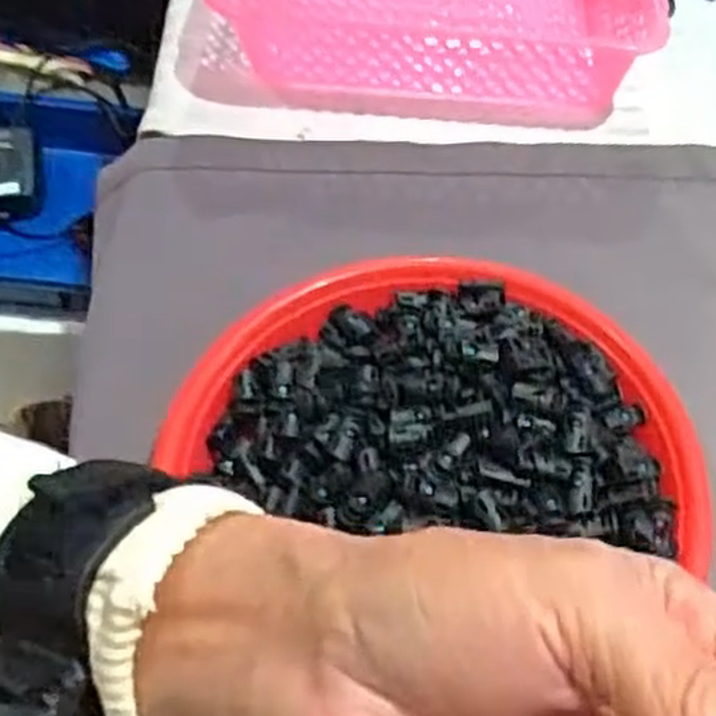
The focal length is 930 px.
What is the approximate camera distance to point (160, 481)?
259mm

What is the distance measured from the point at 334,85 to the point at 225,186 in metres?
0.114

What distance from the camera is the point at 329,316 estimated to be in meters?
0.521

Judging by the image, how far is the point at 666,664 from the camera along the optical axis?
6.75 inches

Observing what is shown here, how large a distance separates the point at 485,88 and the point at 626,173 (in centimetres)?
11.7

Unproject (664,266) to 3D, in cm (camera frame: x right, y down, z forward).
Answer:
(19.1, -5.7, 55.8)

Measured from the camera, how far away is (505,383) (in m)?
0.474

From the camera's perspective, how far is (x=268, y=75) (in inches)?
25.49

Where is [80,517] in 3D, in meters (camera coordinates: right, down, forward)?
(-0.066, 0.037, 0.247)

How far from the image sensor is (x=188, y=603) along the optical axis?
23.3 cm

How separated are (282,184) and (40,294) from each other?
421mm

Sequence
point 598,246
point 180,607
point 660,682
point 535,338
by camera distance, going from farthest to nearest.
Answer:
point 598,246, point 535,338, point 180,607, point 660,682

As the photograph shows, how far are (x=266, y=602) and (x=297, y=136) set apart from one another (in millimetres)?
456

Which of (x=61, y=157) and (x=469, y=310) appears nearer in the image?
(x=469, y=310)

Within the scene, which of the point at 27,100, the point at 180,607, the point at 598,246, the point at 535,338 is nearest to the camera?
the point at 180,607

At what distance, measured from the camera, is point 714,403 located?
0.529 metres

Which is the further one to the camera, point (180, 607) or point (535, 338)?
point (535, 338)

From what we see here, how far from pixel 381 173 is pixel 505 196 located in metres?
0.083

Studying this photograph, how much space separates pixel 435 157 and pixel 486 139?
0.045 metres

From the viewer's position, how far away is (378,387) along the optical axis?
48.4cm

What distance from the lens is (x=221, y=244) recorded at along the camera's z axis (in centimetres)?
60.8

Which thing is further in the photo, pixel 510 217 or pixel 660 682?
pixel 510 217

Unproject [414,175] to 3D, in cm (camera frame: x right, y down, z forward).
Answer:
(3.9, -12.3, 60.9)
